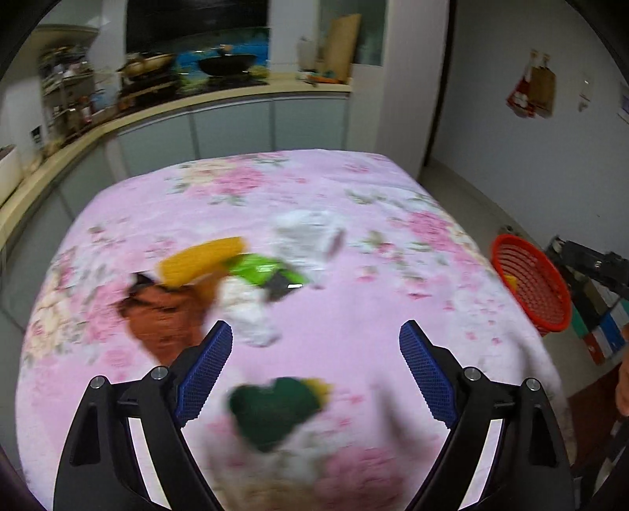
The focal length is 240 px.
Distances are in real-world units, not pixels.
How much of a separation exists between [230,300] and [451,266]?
0.792 feet

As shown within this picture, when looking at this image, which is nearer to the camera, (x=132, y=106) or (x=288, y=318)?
(x=288, y=318)

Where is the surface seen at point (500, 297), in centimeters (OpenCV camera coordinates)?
(21.7, 4.2, 21.8)

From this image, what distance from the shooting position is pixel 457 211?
160.8cm

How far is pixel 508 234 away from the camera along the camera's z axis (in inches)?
13.24

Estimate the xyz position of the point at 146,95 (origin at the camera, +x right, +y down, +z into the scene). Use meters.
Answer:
(-0.814, -0.810, 0.756)

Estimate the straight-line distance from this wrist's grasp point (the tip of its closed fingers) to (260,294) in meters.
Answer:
0.079

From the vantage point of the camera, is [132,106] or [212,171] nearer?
[212,171]

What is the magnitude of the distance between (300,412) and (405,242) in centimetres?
22.3

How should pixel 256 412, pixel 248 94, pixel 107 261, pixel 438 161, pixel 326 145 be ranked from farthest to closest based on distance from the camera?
pixel 438 161 > pixel 326 145 > pixel 248 94 > pixel 107 261 > pixel 256 412

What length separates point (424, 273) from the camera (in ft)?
0.807

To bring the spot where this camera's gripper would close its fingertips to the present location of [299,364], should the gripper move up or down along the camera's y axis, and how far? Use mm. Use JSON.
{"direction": "down", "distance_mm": 46}

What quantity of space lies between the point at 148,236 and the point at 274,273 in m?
0.199

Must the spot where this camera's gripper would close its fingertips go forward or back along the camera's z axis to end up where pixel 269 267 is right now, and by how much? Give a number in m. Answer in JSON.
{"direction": "forward", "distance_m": 0.073}

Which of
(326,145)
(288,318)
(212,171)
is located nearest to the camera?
(288,318)

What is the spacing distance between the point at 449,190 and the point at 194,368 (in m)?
2.266

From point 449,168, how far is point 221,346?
254.0 centimetres

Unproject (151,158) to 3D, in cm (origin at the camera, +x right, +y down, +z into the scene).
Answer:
(-72.9, -46.1, 83.7)

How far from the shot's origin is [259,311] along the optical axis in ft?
0.616

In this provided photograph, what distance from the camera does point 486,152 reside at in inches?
60.71

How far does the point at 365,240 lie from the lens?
0.914 feet

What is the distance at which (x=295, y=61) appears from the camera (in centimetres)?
116.1

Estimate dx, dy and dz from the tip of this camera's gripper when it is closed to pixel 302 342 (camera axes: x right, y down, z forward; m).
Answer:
(-0.009, 0.031, 0.060)

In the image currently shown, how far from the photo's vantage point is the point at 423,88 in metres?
0.777

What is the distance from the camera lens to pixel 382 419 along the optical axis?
146mm

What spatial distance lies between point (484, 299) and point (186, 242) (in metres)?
0.352

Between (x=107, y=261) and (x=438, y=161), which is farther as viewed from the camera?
(x=438, y=161)
